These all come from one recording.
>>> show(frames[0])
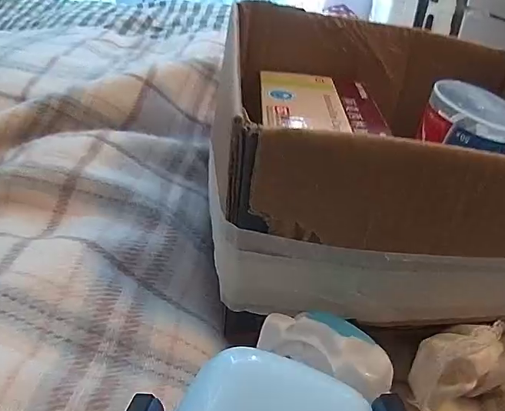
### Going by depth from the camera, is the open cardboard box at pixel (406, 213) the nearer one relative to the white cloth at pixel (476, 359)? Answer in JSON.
{"answer": true}

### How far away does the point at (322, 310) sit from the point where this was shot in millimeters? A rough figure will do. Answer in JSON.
{"answer_mm": 187}

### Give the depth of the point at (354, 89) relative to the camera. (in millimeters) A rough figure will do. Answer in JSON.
{"answer_mm": 305}

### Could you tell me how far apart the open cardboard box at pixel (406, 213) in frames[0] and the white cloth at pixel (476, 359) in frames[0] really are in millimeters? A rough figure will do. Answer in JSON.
{"answer_mm": 86}

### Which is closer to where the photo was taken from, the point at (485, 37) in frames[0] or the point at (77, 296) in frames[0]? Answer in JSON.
{"answer": "point at (77, 296) in frames[0]"}

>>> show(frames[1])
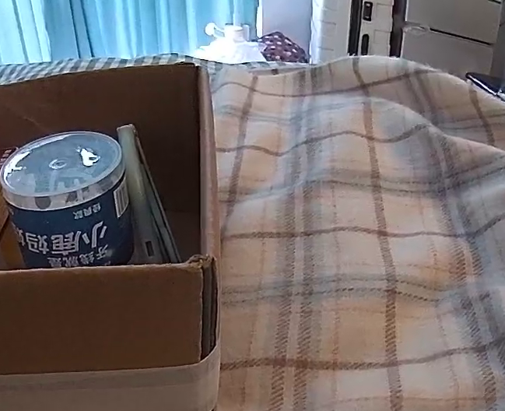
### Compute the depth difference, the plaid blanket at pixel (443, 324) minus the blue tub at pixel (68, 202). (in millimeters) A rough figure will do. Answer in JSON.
{"answer_mm": 37}

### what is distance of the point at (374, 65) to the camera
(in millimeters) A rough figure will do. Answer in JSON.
{"answer_mm": 403}

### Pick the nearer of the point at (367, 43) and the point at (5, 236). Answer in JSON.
{"answer": "point at (5, 236)"}

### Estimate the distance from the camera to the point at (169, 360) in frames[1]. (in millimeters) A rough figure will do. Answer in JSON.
{"answer_mm": 152}

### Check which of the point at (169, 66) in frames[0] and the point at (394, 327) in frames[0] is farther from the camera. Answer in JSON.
{"answer": "point at (169, 66) in frames[0]"}

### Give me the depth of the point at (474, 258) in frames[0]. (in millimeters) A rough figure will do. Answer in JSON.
{"answer_mm": 179}

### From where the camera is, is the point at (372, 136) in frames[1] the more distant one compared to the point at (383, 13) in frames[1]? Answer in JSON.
{"answer": false}

